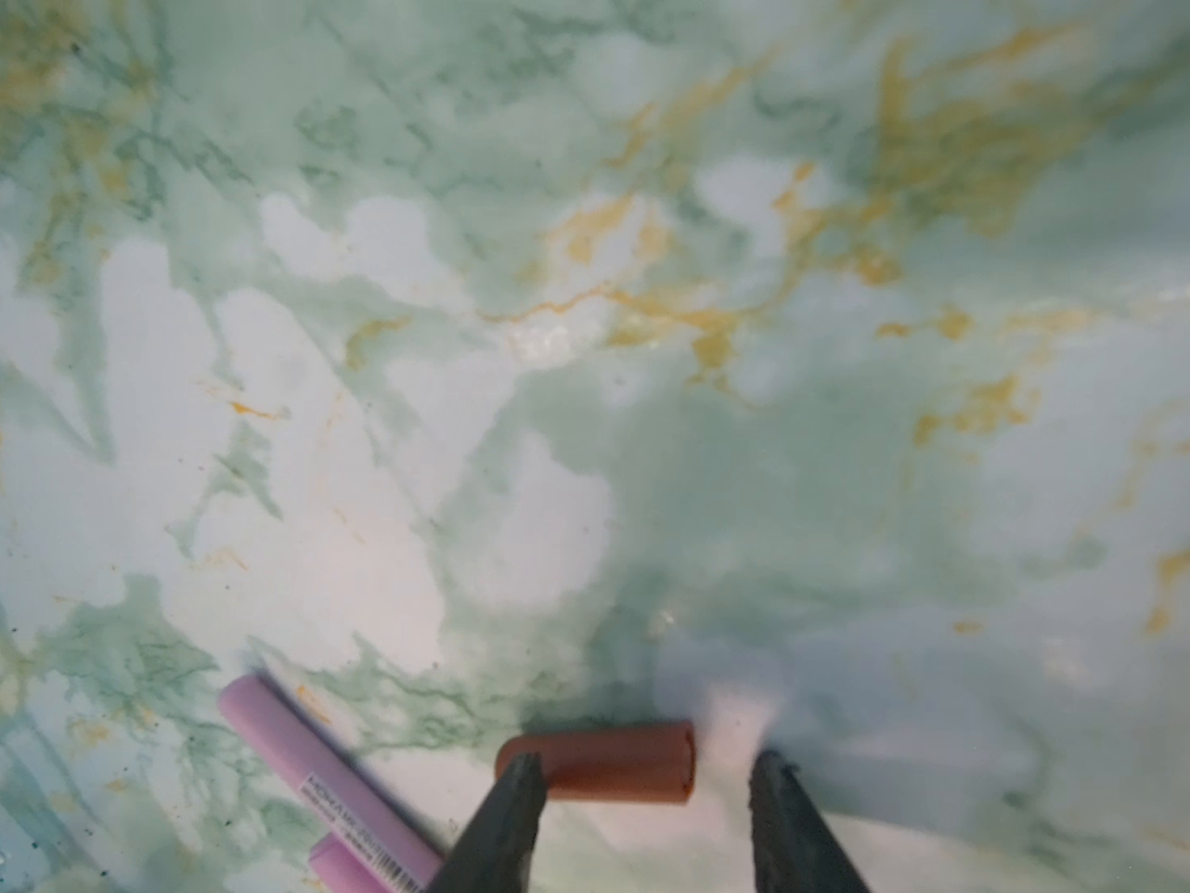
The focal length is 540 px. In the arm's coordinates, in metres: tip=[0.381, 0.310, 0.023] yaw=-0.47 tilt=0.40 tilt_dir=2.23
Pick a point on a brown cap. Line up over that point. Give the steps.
Brown cap: at (608, 761)
Where the gripper would land: (646, 766)
Offset right in the picture ≈ -0.008 m
Offset up in the picture ≈ -0.002 m
Picture right, in the arm's axes = (cos(yaw), sin(yaw)) = (cos(-0.47), sin(-0.47)) = (0.892, -0.453)
Picture up, in the arm's axes = (-sin(yaw), cos(yaw)) = (0.453, 0.892)
Move = offset right × picture right + offset up × picture up = -0.008 × (0.892, -0.453) + (-0.002) × (0.453, 0.892) = (-0.008, 0.002) m
Target = tip + move = (0.381, 0.310) + (-0.008, 0.002) = (0.373, 0.312) m
Length of the move = √((-0.008)² + 0.002²) = 0.008 m
Lined up to begin with (within 0.02 m)? 0.008 < 0.02, so yes
